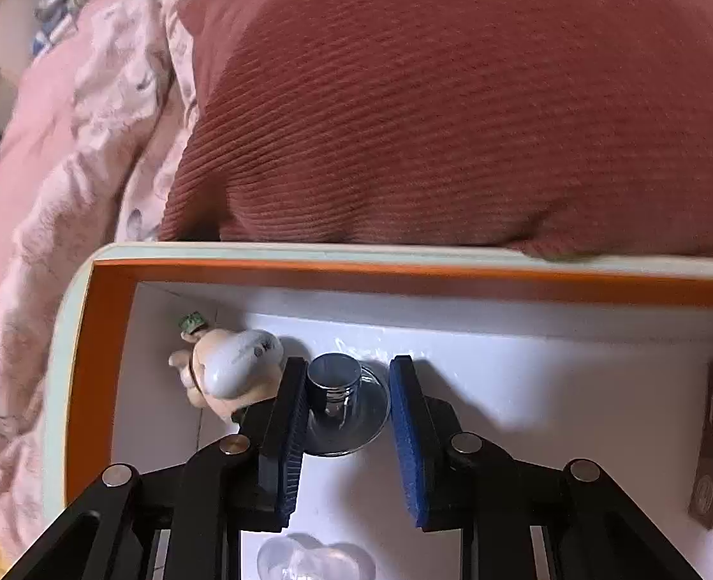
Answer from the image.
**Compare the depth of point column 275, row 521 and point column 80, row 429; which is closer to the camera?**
Point column 275, row 521.

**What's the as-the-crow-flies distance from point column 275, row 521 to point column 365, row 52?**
12.4 centimeters.

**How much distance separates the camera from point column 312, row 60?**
11.0 centimeters.

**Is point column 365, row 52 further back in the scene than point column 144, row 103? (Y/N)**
N.

